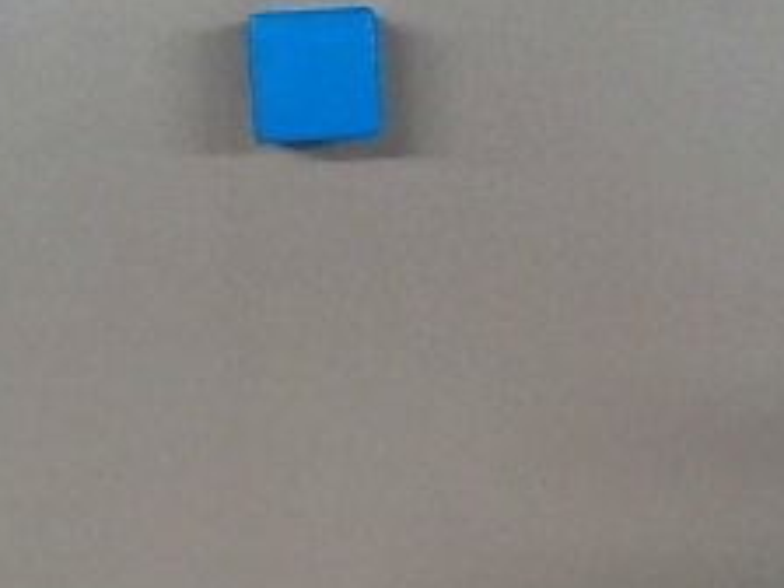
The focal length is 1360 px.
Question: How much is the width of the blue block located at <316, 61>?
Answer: ~5.0 centimeters

